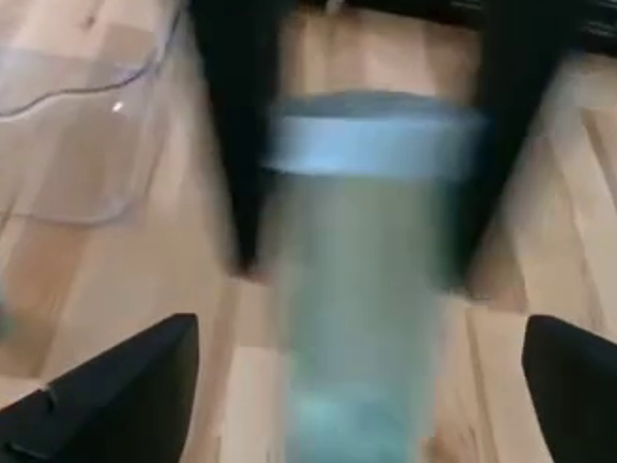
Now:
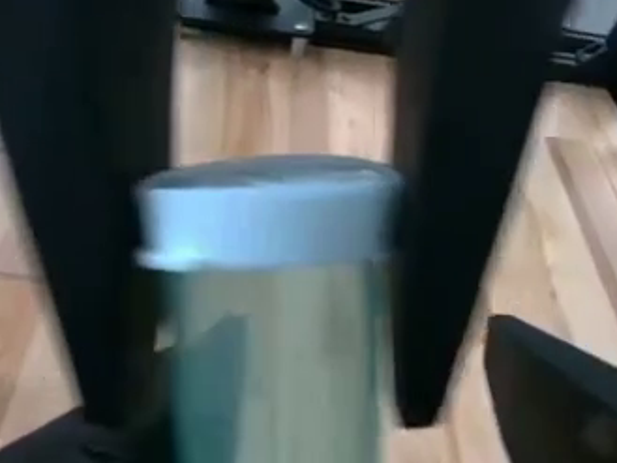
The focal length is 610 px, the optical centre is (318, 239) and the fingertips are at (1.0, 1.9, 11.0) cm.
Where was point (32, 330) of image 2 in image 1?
[73, 276]
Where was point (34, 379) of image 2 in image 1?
[78, 319]
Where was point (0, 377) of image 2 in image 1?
[43, 320]
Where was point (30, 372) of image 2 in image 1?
[72, 314]
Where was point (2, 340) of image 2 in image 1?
[43, 283]
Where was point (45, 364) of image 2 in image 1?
[86, 309]
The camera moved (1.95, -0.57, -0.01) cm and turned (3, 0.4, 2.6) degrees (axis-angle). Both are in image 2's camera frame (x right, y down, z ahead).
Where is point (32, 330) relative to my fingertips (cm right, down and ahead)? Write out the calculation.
Same point in image 1: (73, 276)
Lens distortion: small
With the camera's turn undone = (73, 276) rotated by (-3, -0.4, -2.6) degrees = (69, 320)
Disparity in x = 69 - 32 = 37 px
Pixels from centre = 69 - 318 = -249 px
Depth = (focal length * move right - pixels from centre * move ahead) / disparity = (610 * 1.95 - (-249) * (-0.01)) / 37 = (1189.5 - 2.49) / 37 = 1187.01 / 37 = 32.1 cm
Right of the camera = (x - centre x) * depth / focal length = (32 - 318) * 32.1 / 610 = -15.1 cm
Down from the camera = (y - centre y) * depth / focal length = (330 - 239) * 32.1 / 610 = 4.8 cm
From the fingertips = (right, down, depth) - fingertips = (-15.1, 4.8, 32.1) - (1.0, 1.9, 11.0) = (-16.1, 2.9, 21.1) cm
Between the fingers? no
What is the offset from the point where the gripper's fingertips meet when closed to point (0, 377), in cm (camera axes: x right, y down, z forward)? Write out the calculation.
Same point in image 1: (43, 320)
Lens distortion: small
With the camera's turn undone = (43, 320) rotated by (-3, -0.4, -2.6) degrees = (40, 366)
Disparity in x = 40 - 0 = 40 px
Pixels from centre = 40 - 318 = -278 px
Depth = (focal length * move right - pixels from centre * move ahead) / disparity = (610 * 1.95 - (-278) * (-0.01)) / 40 = (1189.5 - 2.78) / 40 = 1186.72 / 40 = 29.7 cm
Right of the camera ≈ -15.6 cm
Down from the camera ≈ 6.8 cm
From the fingertips = (right, down, depth) - fingertips = (-15.6, 6.8, 29.7) - (1.0, 1.9, 11.0) = (-16.6, 4.9, 18.7) cm
Between the fingers? no
